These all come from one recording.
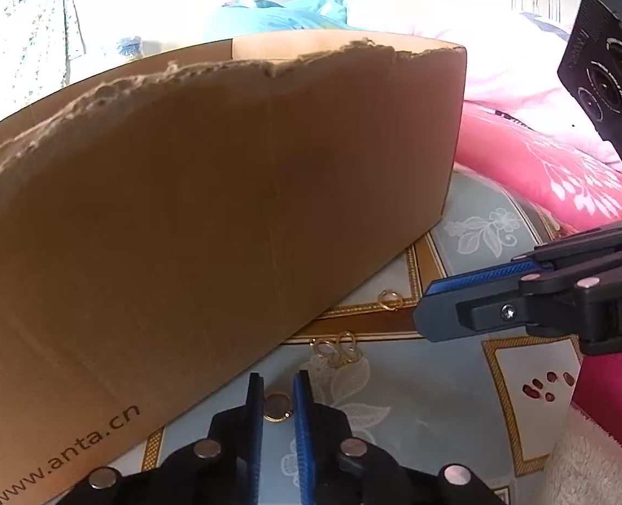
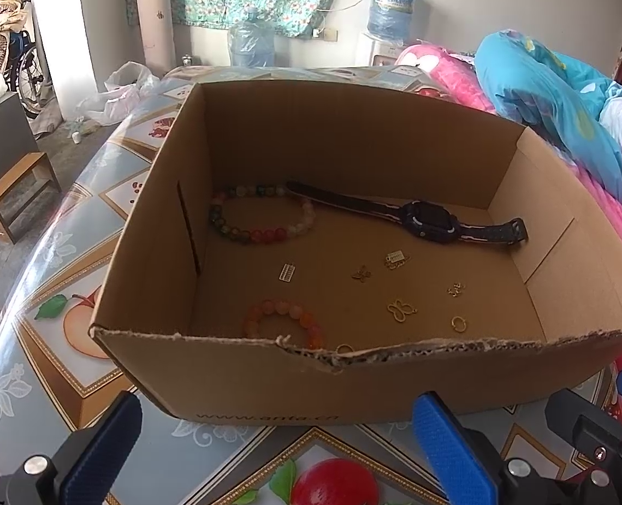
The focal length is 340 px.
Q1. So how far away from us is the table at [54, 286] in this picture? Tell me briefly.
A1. Its depth is about 21.7cm.

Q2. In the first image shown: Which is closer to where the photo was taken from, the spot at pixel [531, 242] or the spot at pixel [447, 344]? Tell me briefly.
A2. It's the spot at pixel [447, 344].

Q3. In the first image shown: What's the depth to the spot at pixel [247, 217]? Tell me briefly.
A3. The camera is 9.5cm from the spot at pixel [247, 217].

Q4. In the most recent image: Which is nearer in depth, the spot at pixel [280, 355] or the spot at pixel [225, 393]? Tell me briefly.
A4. It looks like the spot at pixel [280, 355] is nearer.

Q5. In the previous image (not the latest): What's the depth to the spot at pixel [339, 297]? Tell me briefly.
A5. Its depth is about 16.0cm.

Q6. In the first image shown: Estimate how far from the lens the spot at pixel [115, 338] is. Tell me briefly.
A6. That's 7.7cm.

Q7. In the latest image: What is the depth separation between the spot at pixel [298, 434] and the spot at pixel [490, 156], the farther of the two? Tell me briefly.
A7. The spot at pixel [490, 156] is farther by 11.7cm.

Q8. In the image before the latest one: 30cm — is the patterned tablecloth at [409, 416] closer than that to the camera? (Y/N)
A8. Y

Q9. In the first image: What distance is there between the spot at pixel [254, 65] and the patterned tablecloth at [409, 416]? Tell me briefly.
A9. roughly 12.7cm

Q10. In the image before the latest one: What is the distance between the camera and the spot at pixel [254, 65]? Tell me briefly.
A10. Approximately 7.2cm.

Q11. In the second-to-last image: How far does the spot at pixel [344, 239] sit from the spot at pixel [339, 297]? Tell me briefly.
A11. It's about 3.4cm.

